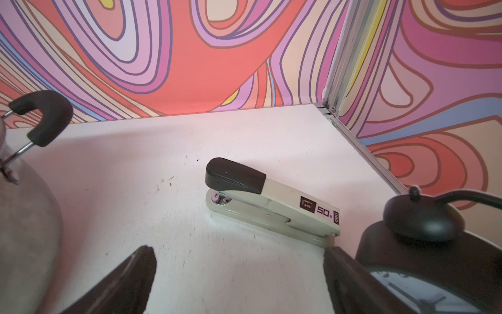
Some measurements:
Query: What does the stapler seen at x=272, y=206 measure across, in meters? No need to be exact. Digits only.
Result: 0.05
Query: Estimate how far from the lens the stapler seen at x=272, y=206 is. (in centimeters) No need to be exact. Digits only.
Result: 19
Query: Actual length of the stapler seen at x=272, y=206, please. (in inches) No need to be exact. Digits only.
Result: 6
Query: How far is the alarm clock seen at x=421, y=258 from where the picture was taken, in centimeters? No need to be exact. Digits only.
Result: 11
